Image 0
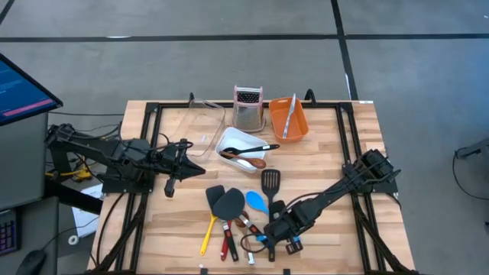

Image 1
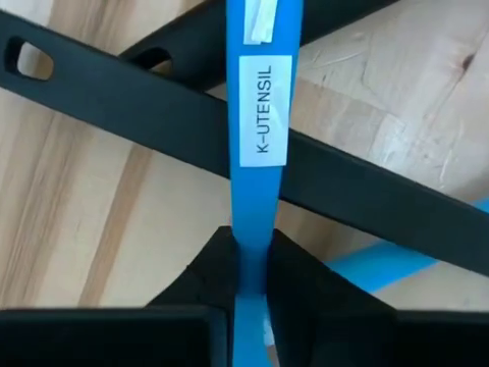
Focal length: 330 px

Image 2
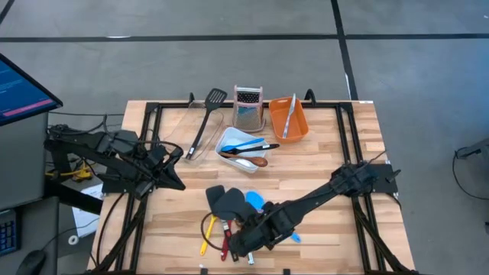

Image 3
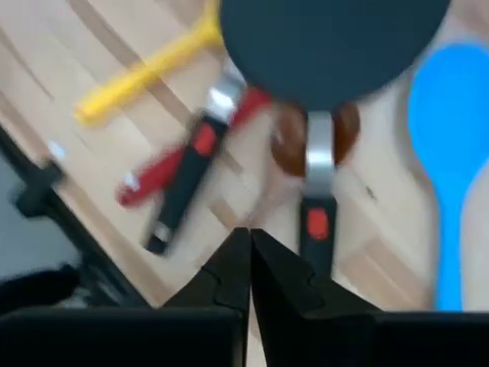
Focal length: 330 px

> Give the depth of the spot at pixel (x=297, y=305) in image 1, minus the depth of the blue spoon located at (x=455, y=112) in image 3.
-6.3 inches
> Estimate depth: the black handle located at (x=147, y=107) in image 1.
3.9 inches
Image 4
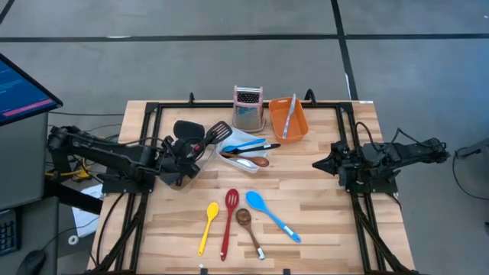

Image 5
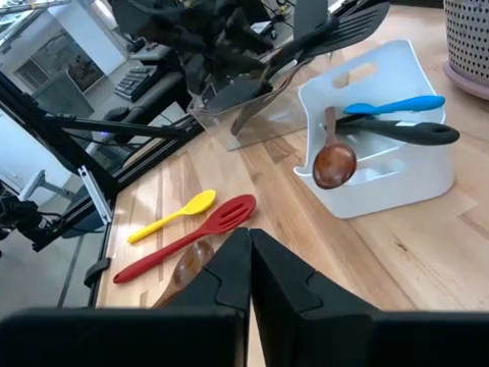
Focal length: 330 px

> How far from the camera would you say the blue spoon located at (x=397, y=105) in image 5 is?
13.4 inches
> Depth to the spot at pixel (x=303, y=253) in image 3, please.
9.4 inches
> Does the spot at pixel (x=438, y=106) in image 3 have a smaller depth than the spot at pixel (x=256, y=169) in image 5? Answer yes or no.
yes
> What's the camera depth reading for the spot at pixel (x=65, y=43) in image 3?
11.4 inches
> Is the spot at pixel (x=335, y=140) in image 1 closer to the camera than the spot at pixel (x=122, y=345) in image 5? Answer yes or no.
no
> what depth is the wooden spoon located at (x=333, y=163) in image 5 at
12.0 inches
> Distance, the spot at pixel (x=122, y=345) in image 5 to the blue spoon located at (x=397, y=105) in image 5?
14.2 inches
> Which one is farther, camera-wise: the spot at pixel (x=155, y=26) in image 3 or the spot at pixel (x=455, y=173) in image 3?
the spot at pixel (x=155, y=26) in image 3
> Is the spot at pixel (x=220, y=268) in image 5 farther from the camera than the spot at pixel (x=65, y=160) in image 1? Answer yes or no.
no
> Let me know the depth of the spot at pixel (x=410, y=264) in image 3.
9.9 inches
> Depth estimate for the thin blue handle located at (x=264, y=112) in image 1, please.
3.0 inches
